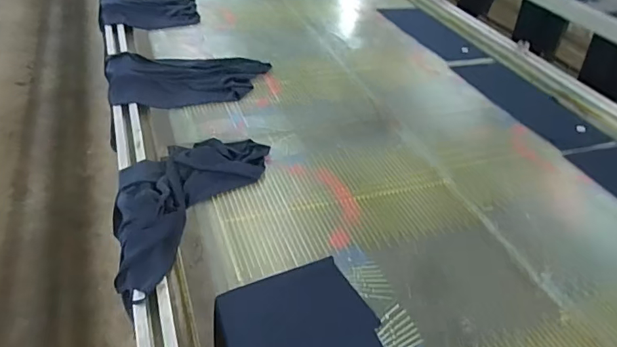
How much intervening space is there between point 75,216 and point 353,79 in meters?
1.245

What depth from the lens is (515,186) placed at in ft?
3.401

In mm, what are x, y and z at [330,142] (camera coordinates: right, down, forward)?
(52, -72, 1099)

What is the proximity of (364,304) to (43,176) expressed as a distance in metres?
1.799

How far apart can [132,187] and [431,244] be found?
0.558 metres

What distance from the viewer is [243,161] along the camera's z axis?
3.162ft

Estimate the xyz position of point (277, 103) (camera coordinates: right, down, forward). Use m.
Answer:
(-0.081, -0.181, 1.210)

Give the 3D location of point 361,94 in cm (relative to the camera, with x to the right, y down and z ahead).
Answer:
(14.5, -21.8, 128.6)

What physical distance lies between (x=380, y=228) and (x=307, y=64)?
67.7 cm

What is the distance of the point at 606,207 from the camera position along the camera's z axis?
102.3 centimetres

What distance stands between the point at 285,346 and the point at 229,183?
38.5 cm

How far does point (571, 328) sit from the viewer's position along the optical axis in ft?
2.468

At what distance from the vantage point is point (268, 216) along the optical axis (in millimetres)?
897

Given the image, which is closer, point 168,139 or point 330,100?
point 168,139

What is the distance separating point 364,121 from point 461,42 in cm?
70.0

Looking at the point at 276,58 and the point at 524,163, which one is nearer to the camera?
the point at 524,163

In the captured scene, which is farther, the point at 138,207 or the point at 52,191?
the point at 52,191

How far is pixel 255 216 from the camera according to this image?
0.892 m

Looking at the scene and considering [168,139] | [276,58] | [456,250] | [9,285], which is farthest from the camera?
[9,285]

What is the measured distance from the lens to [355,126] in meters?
1.176

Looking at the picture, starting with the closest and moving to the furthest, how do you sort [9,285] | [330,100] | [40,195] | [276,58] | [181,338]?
[181,338] < [330,100] < [276,58] < [9,285] < [40,195]

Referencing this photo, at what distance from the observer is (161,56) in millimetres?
1346

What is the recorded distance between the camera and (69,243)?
174.6 centimetres
